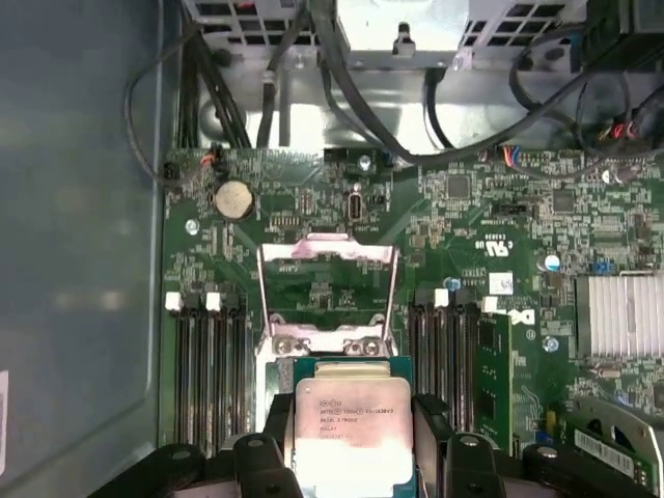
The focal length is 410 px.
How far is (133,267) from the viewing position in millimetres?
198

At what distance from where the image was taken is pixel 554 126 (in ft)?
0.790

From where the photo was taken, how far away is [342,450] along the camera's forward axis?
15.0 centimetres

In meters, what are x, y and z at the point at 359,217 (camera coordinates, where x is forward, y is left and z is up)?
(0.213, -0.015, 0.019)

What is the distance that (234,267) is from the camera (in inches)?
8.82

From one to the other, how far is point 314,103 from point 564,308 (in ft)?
0.599

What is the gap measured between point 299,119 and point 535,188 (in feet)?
0.459

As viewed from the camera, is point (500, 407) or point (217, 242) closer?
point (500, 407)

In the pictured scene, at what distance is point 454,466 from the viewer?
9.8 cm

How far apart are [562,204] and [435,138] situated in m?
0.079

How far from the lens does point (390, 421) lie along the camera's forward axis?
0.497 feet

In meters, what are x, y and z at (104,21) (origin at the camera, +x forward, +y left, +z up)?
(0.172, 0.095, 0.098)

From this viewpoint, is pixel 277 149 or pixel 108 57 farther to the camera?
pixel 277 149

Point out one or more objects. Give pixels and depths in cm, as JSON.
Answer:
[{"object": "chip", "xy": [353, 431], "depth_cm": 15.1}, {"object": "cover", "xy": [328, 250], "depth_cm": 22.4}, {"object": "green board", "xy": [467, 223], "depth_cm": 22.5}]

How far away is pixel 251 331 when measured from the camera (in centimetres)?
22.1

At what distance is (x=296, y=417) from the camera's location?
151mm

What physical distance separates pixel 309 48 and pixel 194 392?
0.670 ft

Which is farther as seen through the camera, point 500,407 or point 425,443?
point 500,407
